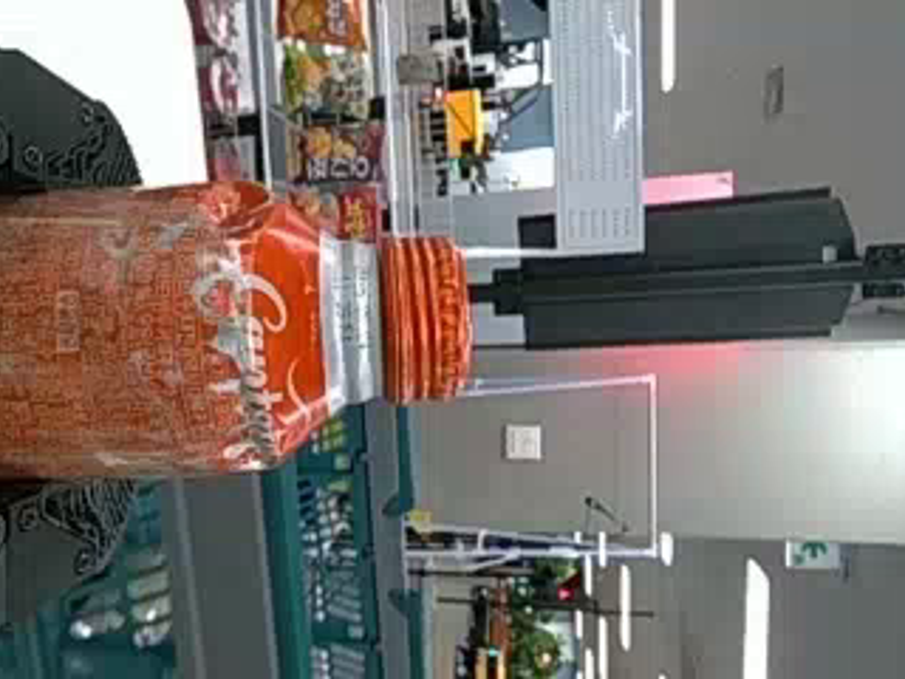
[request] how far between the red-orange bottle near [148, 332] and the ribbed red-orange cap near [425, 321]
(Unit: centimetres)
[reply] Approximately 6 cm.
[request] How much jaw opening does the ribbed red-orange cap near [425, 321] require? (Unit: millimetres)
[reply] Approximately 19 mm.
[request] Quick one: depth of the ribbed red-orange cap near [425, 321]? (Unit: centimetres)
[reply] Approximately 13 cm.
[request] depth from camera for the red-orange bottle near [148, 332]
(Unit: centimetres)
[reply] Approximately 11 cm.
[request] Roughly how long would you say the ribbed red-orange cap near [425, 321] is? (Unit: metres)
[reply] Approximately 0.04 m.
